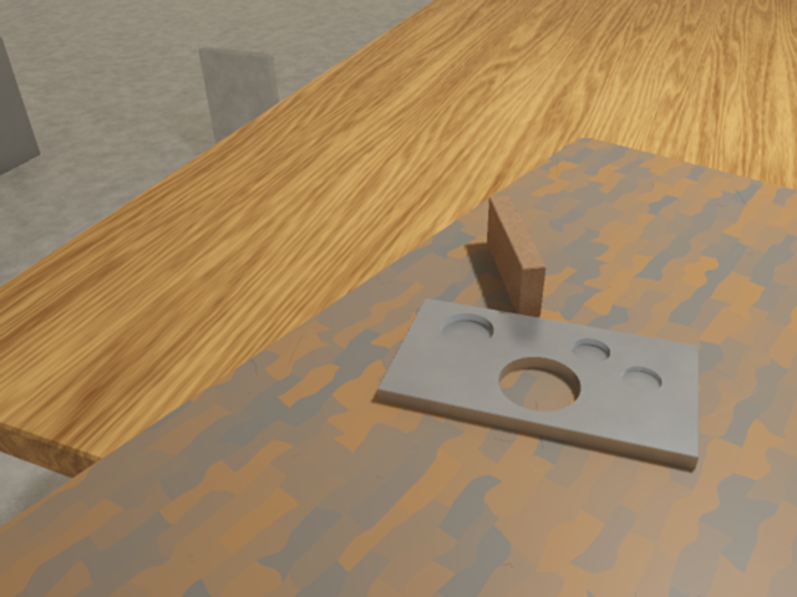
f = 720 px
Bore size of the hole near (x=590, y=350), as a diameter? About 0.024 m.
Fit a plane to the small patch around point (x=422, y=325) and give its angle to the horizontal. About 0°.
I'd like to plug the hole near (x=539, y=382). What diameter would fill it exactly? About 0.048 m.
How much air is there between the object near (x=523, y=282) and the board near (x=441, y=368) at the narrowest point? About 0.006 m.
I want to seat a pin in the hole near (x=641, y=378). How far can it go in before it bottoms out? About 0.003 m.
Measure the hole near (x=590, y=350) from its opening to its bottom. About 0.005 m.
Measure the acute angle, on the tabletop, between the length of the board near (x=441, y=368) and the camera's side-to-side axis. About 19°.
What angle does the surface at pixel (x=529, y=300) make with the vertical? About 0°.
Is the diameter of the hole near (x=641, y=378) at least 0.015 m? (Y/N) Y.
